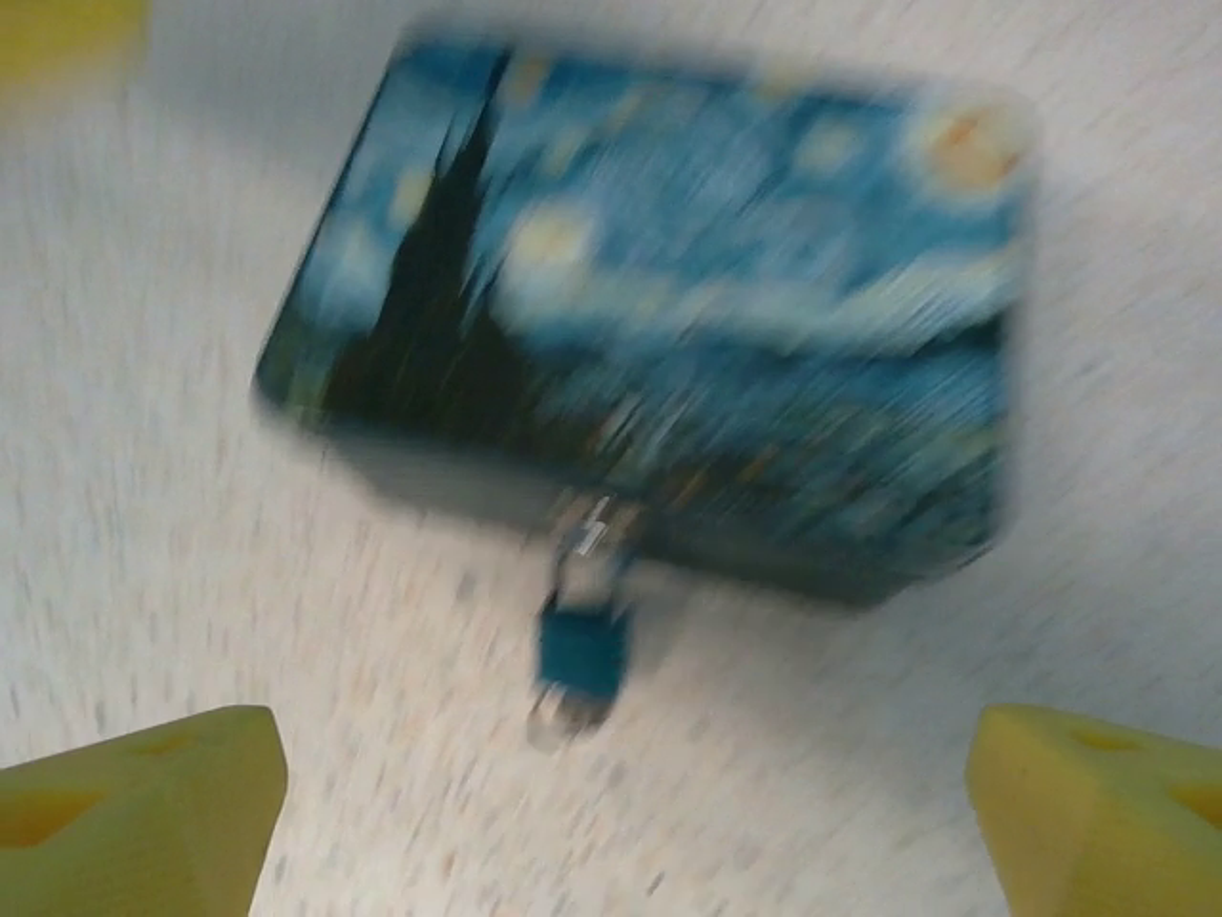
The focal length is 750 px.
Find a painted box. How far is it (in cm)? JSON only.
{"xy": [715, 295], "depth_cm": 18.0}
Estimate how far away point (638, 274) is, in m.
0.183
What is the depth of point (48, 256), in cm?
28.4
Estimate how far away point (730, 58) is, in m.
0.308
